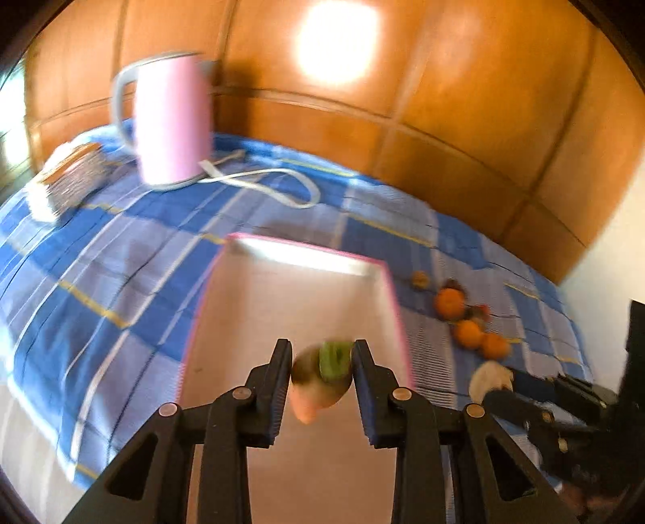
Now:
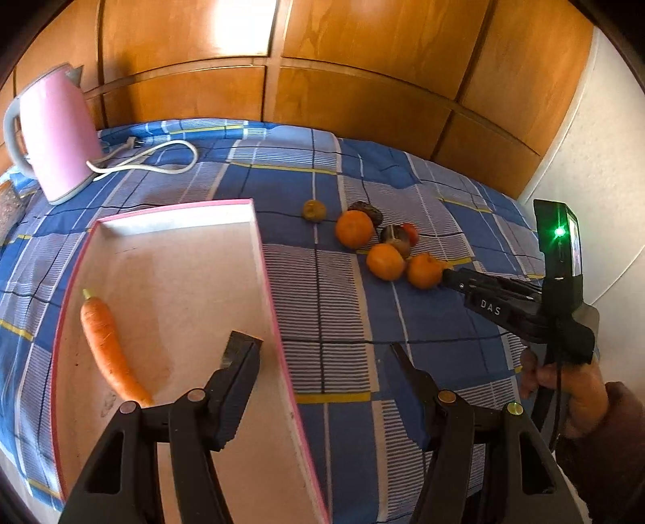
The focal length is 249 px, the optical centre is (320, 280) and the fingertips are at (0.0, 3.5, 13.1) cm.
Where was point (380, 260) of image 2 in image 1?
[465, 332]
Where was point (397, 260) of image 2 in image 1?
[476, 335]
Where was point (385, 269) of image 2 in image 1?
[468, 340]
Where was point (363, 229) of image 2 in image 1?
[458, 306]
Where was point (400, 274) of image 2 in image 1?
[478, 346]
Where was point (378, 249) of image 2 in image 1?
[464, 323]
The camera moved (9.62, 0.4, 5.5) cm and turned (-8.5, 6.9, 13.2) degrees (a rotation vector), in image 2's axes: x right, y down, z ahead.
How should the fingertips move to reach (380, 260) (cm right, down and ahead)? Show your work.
In image 1: (465, 332)
Lens distortion: too large to triangulate
Depth by eye ≈ 23.3 cm
Right of the camera ≈ 5.8 cm
Down from the camera ≈ -2.0 cm
From the fingertips = (right, down, depth) − fingertips = (5.8, -2.0, 23.3) − (0.0, 3.5, 13.1) = (5.8, -5.5, 10.2) cm
Between the fingers? no
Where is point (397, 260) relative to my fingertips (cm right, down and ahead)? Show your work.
In image 1: (476, 335)
Lens distortion: too large to triangulate
Depth by eye ≈ 23.3 cm
Right of the camera ≈ 7.5 cm
Down from the camera ≈ -1.9 cm
From the fingertips = (right, down, depth) − fingertips = (7.5, -1.9, 23.3) − (0.0, 3.5, 13.1) = (7.5, -5.4, 10.2) cm
Between the fingers? no
